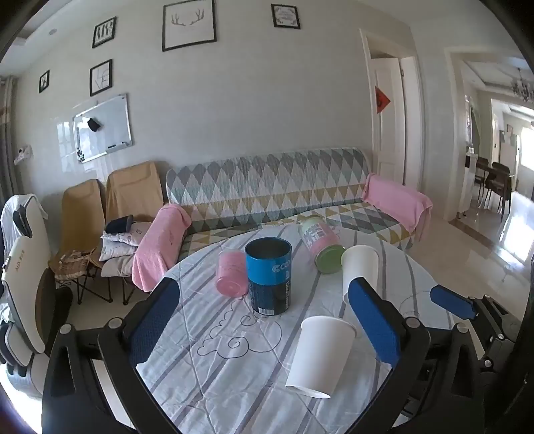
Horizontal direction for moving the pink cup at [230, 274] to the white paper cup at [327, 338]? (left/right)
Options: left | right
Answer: right
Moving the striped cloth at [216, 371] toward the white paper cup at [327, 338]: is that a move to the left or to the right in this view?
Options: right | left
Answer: right
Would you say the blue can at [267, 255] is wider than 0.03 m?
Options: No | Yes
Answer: Yes
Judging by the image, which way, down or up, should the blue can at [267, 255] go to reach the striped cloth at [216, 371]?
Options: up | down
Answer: down
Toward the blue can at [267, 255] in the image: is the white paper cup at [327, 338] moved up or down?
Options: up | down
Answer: up
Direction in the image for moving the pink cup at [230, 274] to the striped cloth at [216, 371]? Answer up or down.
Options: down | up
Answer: down
